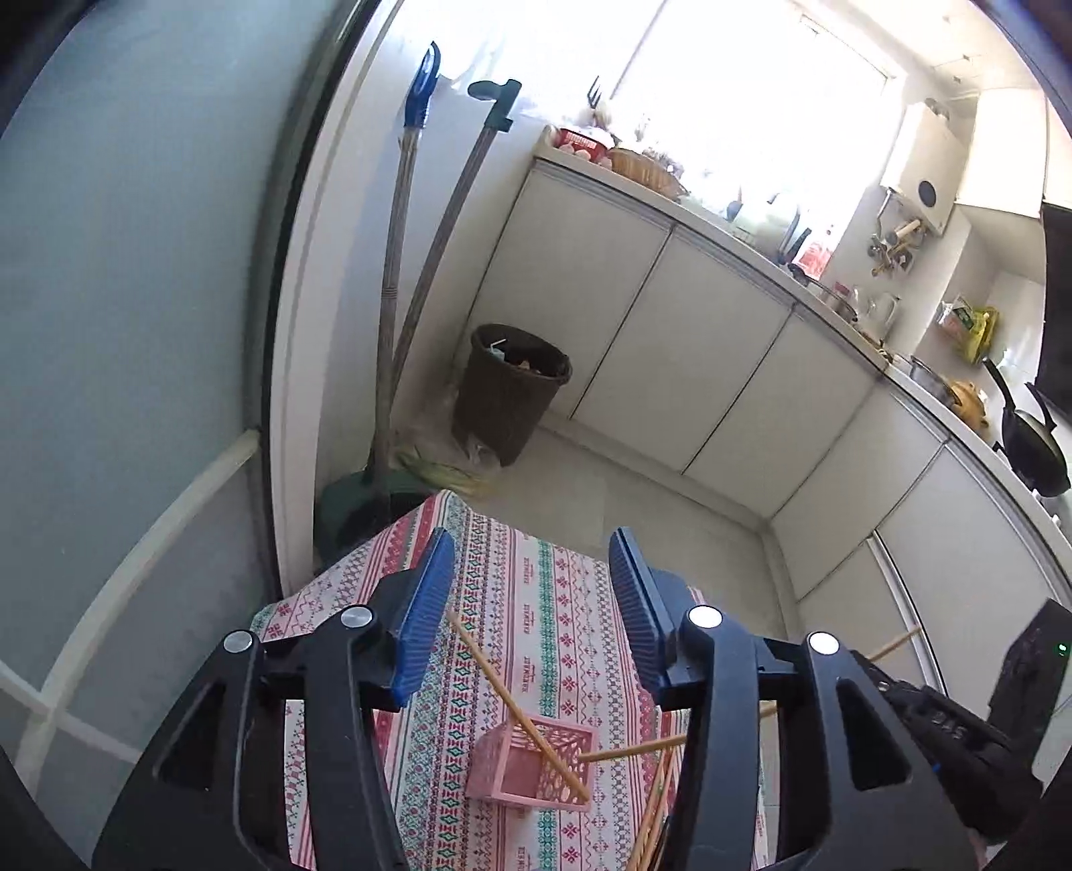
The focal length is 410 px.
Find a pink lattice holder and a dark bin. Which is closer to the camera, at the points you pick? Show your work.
Pink lattice holder: at (519, 784), depth ≈ 27.4 cm
Dark bin: at (504, 400), depth ≈ 94.6 cm
Depths: 27.4 < 94.6
Answer: pink lattice holder
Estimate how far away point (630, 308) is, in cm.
105.4
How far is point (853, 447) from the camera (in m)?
1.00
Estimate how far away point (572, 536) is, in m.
1.00
